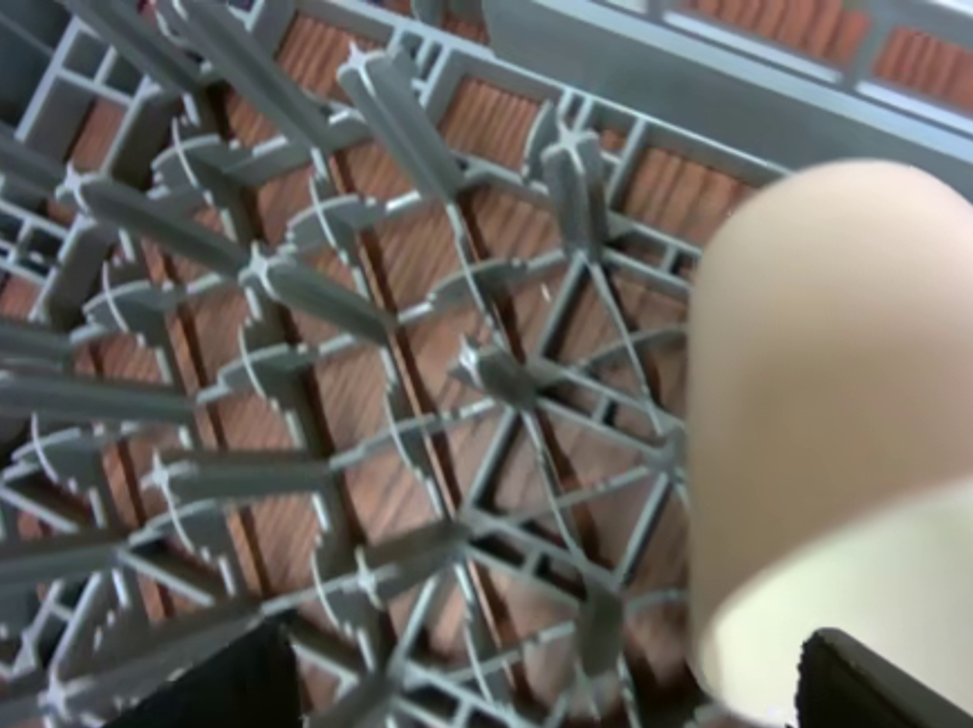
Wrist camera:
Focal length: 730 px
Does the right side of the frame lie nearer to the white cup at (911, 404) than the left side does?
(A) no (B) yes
B

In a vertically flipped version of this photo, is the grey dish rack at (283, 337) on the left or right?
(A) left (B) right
A

